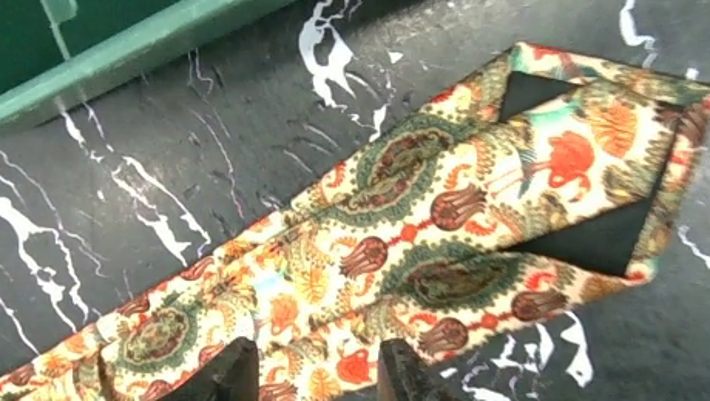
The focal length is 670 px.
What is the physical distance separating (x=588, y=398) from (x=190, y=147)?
0.534 feet

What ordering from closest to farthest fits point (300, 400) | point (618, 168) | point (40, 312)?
1. point (618, 168)
2. point (300, 400)
3. point (40, 312)

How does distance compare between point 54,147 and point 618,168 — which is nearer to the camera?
point 618,168

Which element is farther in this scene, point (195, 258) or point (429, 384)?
point (195, 258)

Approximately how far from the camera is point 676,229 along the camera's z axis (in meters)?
0.200

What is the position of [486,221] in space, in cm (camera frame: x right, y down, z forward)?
(3.9, 0.7, 20.1)

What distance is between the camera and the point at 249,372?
0.150 metres

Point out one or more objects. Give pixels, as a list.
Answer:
- tie (419,245)

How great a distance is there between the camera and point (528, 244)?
0.200 meters

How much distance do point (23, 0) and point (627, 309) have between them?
21.6 cm

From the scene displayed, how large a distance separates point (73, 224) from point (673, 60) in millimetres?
218

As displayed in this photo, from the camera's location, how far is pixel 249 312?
238 millimetres

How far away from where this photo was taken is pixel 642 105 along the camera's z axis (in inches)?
7.14

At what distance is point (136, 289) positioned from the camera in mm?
263

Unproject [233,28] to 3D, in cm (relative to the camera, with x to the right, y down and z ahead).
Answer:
(-3.7, -5.2, 21.3)

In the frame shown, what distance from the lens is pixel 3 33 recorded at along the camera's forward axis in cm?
21.0

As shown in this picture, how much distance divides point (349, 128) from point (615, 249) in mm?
90

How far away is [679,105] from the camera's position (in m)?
0.186
